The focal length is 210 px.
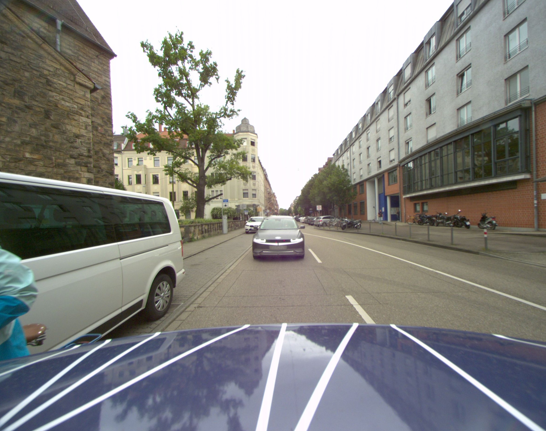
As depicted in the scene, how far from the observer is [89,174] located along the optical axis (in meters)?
8.66

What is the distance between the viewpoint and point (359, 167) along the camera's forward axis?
1501 inches

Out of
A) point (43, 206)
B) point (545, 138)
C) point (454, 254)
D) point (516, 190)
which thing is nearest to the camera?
point (43, 206)

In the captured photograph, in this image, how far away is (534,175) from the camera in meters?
11.0

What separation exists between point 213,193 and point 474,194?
40.1m

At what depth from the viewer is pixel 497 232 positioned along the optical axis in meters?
12.4

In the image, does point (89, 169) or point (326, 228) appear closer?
point (89, 169)

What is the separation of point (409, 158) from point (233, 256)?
21.7m

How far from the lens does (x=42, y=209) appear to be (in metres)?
1.99

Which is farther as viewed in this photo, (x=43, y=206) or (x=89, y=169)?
(x=89, y=169)

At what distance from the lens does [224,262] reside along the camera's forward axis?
7915 mm

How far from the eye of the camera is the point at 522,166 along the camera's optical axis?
11299 millimetres

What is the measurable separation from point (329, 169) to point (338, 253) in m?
39.5

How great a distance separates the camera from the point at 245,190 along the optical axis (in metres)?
43.0

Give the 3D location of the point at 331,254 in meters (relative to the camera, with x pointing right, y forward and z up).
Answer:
(2.53, 8.89, -1.69)

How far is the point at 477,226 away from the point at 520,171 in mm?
4770

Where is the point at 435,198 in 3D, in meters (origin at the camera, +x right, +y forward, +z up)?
(15.22, 18.85, 1.59)

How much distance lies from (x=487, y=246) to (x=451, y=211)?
10.2 m

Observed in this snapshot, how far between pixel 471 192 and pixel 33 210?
70.8 ft

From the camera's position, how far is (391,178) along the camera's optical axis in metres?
27.5

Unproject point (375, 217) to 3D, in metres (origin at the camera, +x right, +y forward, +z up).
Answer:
(15.01, 29.85, -0.26)

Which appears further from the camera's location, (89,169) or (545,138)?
(545,138)

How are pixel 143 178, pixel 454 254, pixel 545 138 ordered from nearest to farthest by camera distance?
pixel 454 254, pixel 545 138, pixel 143 178
